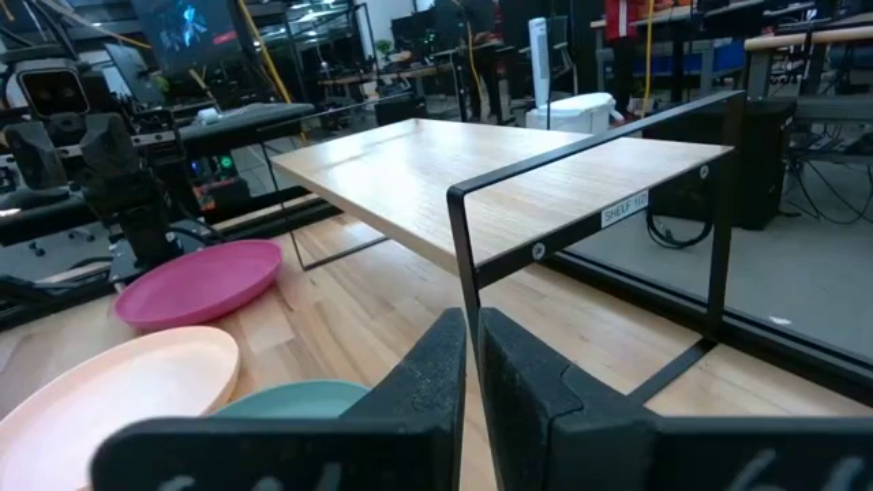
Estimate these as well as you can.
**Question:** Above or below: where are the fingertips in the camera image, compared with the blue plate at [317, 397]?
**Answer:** In the camera image, the fingertips are above the blue plate at [317, 397].

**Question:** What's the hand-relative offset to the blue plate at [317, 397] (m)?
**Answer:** 0.101 m to the left, 0.169 m down and 0.177 m forward to reach the blue plate.

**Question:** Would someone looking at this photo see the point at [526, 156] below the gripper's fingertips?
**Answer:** No.

